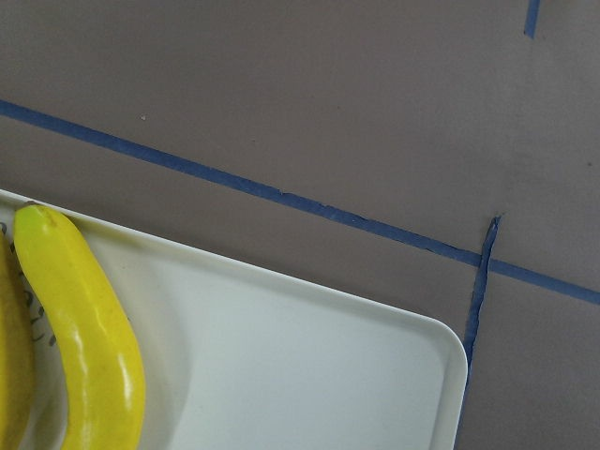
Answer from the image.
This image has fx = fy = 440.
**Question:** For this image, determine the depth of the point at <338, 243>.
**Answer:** about 32 cm

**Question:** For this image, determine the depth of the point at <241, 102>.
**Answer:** about 32 cm

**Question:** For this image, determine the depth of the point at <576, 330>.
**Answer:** about 34 cm

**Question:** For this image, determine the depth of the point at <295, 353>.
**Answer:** about 30 cm

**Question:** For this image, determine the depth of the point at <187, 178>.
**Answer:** about 31 cm

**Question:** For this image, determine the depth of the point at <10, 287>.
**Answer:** about 26 cm

